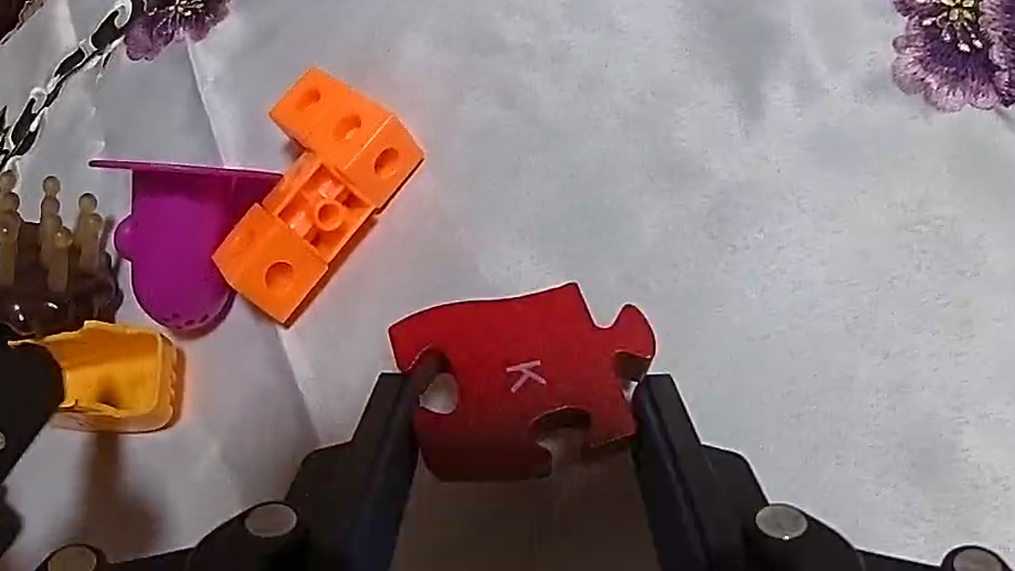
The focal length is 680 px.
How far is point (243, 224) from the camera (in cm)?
16.4
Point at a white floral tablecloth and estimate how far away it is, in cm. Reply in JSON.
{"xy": [758, 59], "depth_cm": 16.0}
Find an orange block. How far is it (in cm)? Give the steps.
Position in the image: (317, 203)
Edges: (228, 283), (373, 102)
Size in pixels = √((373 - 228)² + (283 - 102)²) = 232 px
Physical size ≈ 5.8 cm
Depth = focal length · physical size / size in pixels = 680 · 5.8 / 232 = 17.0 cm
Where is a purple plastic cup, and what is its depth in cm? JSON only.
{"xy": [172, 234], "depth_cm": 15.9}
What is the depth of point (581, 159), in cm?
16.3
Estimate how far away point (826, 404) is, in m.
0.12
